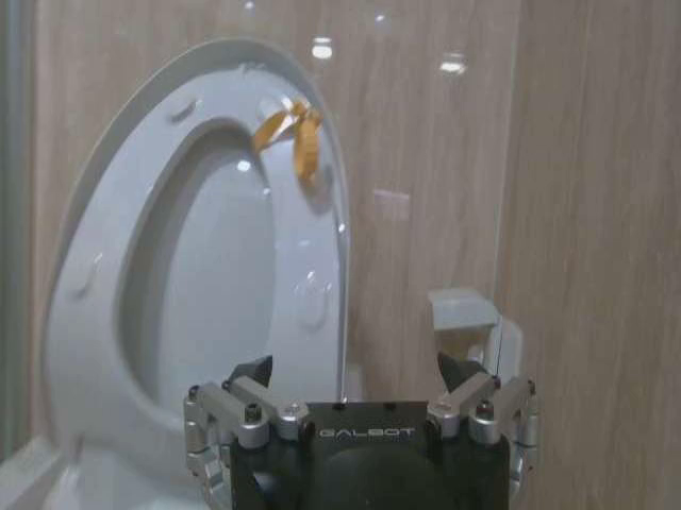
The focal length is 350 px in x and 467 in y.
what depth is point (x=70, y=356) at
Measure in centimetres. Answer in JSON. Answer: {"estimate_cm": 42.6}
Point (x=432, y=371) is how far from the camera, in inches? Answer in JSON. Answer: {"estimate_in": 30.0}
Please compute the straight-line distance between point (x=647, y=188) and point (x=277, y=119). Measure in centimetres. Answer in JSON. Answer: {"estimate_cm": 42.5}
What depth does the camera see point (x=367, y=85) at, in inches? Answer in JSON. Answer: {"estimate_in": 29.1}
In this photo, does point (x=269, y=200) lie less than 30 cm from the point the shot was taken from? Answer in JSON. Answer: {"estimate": false}
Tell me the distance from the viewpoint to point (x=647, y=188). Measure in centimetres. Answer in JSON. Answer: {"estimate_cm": 35.4}
